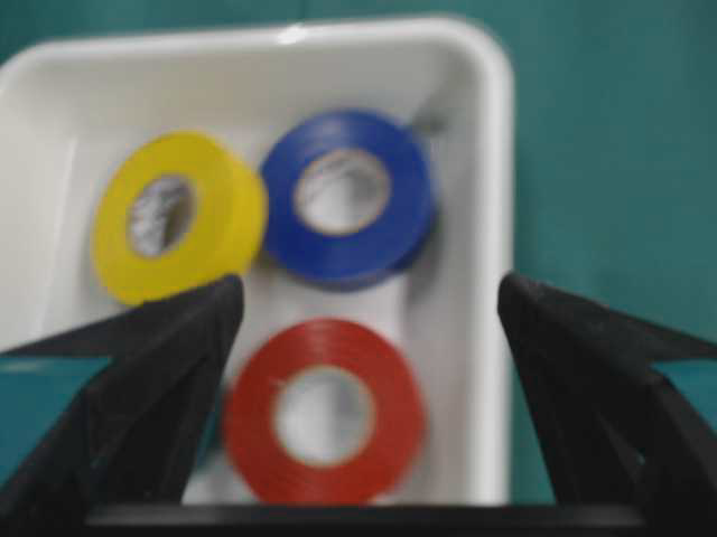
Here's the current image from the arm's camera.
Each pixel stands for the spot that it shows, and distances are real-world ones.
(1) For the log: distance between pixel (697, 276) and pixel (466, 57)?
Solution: approx. 12.1cm
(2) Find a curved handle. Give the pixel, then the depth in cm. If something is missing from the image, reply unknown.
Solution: unknown
